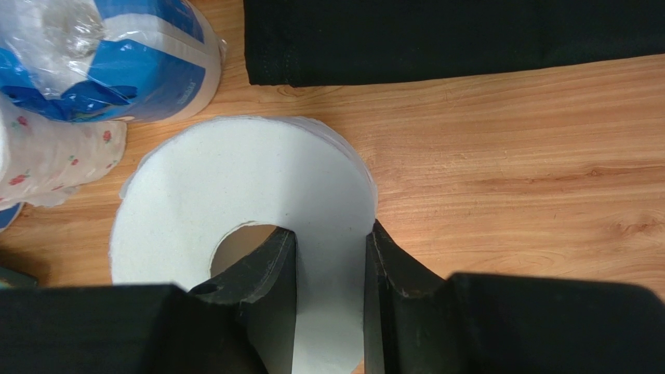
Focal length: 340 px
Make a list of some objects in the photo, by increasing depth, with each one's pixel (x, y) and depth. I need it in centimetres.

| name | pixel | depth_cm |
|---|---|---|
| blue plastic-wrapped paper roll | [69, 61] | 17.6 |
| blue plastic object | [128, 79] | 18.6 |
| black folded cloth | [295, 43] | 26.2 |

